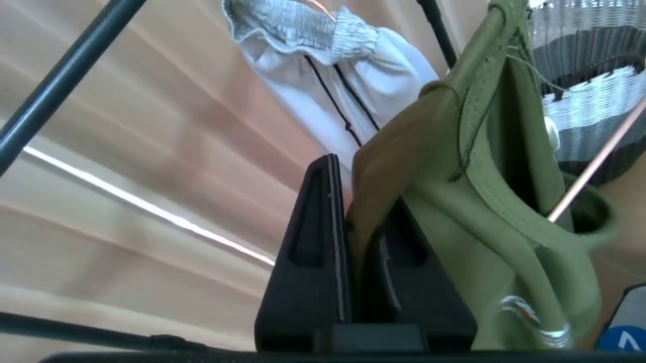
Distance to the spot at pixel (92, 184) exceeds distance to the spot at pixel (250, 21) by how much?
159 mm
Distance to the spot at pixel (126, 121) exceeds distance to the spot at pixel (31, 51) by how much?
107 mm
Distance to the spot at pixel (83, 317) exceeds distance to the spot at pixel (243, 38) by how much?
222 mm
At what distance from the camera does the spot at pixel (15, 204) appear?
548 mm
From the spot at pixel (250, 21), how far is the spot at pixel (83, 317)?
683 mm
